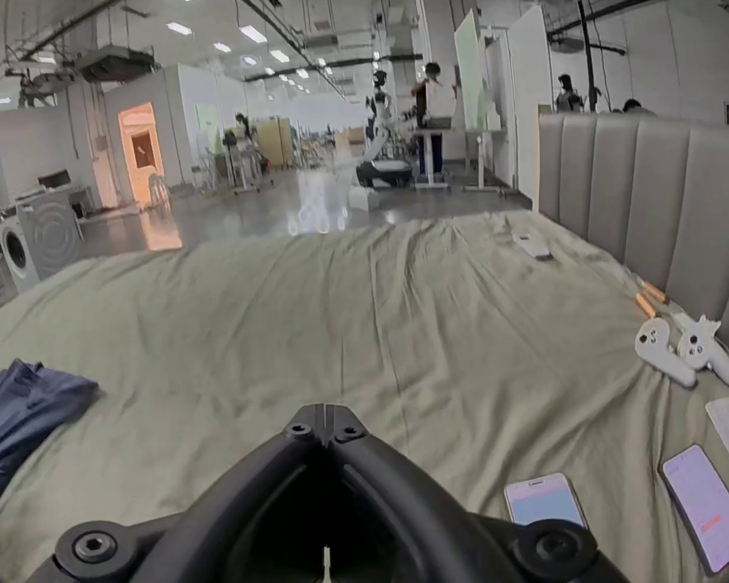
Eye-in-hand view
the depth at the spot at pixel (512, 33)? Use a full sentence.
The depth of the spot at pixel (512, 33) is 92.7in.
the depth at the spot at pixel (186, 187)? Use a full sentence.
The depth of the spot at pixel (186, 187) is 242.9in.
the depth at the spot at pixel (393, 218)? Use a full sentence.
The depth of the spot at pixel (393, 218) is 113.3in.
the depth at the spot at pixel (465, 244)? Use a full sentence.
The depth of the spot at pixel (465, 244) is 34.1in.
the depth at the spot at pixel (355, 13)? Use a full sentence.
The depth of the spot at pixel (355, 13) is 229.0in.
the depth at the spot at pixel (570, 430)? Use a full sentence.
The depth of the spot at pixel (570, 430) is 13.0in.
